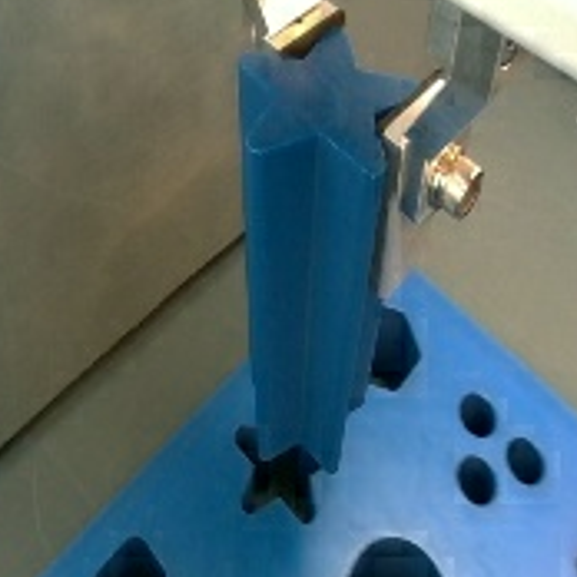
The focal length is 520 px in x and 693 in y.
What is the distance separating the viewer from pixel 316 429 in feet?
0.560

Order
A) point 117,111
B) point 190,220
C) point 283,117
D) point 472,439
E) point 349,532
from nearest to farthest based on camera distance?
1. point 283,117
2. point 349,532
3. point 472,439
4. point 117,111
5. point 190,220

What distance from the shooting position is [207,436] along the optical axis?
0.233m

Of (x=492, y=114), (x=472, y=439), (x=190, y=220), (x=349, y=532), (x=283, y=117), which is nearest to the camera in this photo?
(x=283, y=117)

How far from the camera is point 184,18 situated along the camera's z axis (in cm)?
33.0

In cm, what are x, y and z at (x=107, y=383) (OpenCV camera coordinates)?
(-10.4, 4.1, 30.1)

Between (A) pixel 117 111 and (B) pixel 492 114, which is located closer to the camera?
(A) pixel 117 111

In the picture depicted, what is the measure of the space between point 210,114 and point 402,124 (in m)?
0.247

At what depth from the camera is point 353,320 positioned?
0.138m

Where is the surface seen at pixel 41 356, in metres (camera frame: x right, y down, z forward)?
(-0.133, 0.028, 0.284)

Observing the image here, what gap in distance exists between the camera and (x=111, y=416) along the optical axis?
291 millimetres

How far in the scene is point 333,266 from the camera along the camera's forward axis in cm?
13.3

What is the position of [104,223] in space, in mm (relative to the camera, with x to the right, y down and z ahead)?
(-105, -27, 303)

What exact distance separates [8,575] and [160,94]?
0.213 meters

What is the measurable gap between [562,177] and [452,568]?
12.15 inches

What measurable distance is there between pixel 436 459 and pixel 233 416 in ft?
0.307

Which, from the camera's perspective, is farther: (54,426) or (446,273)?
(446,273)

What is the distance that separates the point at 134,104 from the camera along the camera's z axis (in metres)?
0.312

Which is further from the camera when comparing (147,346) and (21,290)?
(147,346)

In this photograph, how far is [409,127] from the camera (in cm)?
11.4

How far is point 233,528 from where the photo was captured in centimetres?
21.2

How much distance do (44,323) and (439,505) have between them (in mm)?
215

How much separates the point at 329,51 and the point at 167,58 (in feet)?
0.713
